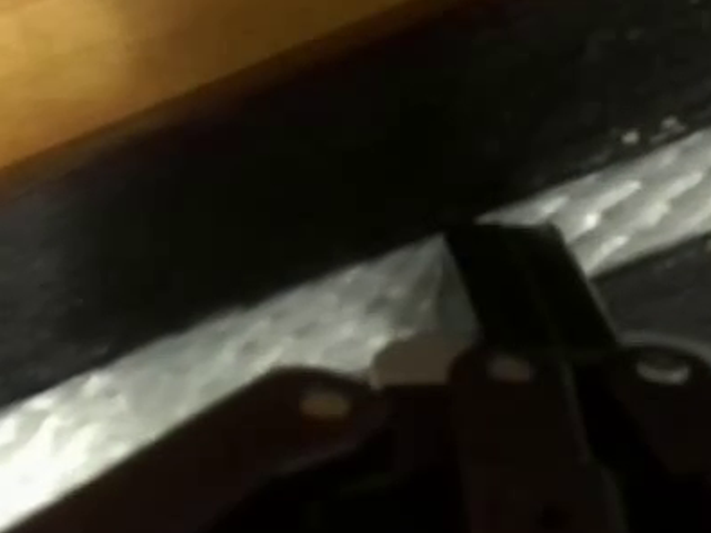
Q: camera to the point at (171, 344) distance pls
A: 17.4 centimeters, roughly.
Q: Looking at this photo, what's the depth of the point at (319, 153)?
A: Roughly 16.5 centimeters.
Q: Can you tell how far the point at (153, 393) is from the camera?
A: The camera is 17.6 centimeters from the point at (153, 393).
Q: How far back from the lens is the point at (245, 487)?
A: Maybe 10.8 centimeters.
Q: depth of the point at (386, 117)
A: It's about 16.4 centimeters away.
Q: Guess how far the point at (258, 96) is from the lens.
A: About 16.3 centimeters.
